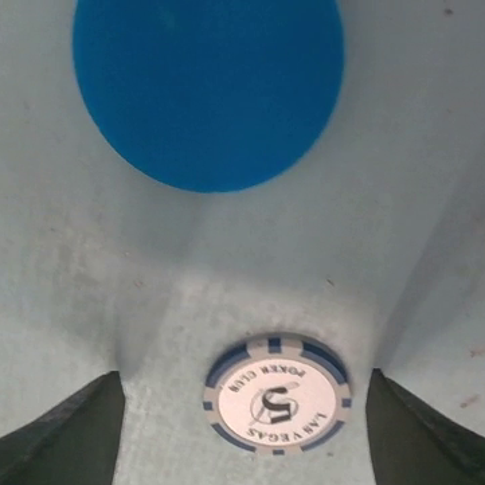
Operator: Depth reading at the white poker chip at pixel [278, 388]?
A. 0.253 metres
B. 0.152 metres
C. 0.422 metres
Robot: B
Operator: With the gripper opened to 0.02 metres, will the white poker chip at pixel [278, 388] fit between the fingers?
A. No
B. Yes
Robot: A
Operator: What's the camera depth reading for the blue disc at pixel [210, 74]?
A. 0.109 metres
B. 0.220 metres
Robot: A
